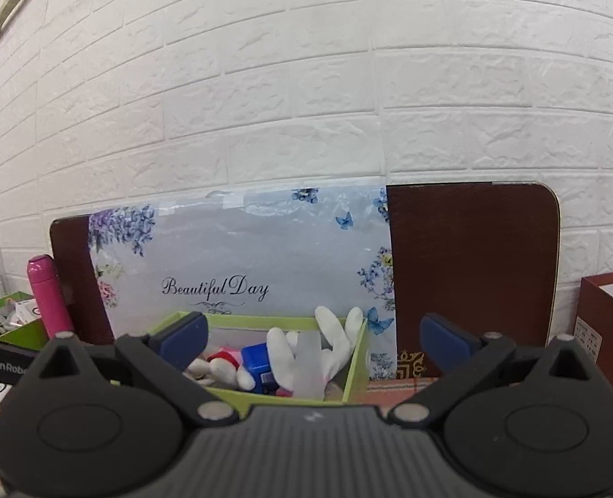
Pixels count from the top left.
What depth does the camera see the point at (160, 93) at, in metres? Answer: Roughly 0.424 m
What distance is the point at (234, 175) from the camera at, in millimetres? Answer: Roughly 424 mm
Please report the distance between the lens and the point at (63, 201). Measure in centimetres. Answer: Roughly 52.8 cm
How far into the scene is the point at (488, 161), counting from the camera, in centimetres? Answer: Roughly 34.1 cm
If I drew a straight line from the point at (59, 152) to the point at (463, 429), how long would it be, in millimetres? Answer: Roughly 724 mm
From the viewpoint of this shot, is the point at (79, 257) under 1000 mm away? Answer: Yes
